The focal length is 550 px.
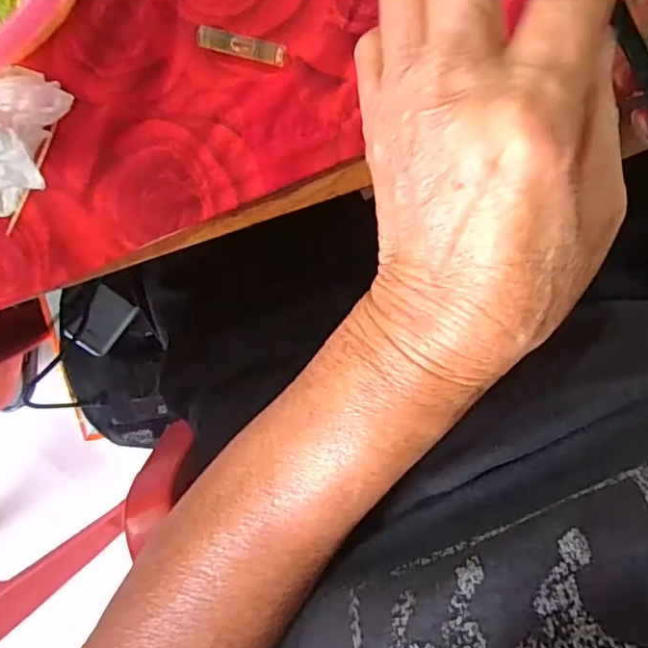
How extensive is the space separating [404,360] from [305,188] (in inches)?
4.97

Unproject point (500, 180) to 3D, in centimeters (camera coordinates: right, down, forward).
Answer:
(5.0, -4.1, 15.0)

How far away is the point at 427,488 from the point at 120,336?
19.75 inches

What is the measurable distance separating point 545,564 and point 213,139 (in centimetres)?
22.5

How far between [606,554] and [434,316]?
0.087 meters

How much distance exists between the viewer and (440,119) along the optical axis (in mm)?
152

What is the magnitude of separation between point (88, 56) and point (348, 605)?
259mm

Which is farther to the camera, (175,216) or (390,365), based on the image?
(175,216)

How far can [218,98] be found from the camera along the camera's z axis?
0.865ft

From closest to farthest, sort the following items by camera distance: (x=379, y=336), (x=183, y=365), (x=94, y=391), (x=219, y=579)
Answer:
(x=379, y=336) → (x=219, y=579) → (x=183, y=365) → (x=94, y=391)

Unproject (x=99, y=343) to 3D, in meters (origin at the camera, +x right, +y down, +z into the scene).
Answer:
(-0.243, 0.018, 0.639)

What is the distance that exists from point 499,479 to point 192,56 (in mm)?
233

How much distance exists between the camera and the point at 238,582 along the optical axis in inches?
8.17

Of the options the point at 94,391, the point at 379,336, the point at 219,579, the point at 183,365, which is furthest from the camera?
the point at 94,391

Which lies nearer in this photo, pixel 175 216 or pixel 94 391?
pixel 175 216

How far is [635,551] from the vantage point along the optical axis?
0.534 feet

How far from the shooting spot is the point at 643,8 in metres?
0.186

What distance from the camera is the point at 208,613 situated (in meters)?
0.209

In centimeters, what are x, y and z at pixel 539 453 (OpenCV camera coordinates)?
(8.2, 4.9, 20.8)

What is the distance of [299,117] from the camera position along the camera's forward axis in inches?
10.24

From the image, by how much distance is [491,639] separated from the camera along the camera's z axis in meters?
0.170

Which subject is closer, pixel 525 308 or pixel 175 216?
pixel 525 308

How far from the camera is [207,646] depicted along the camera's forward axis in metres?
0.210
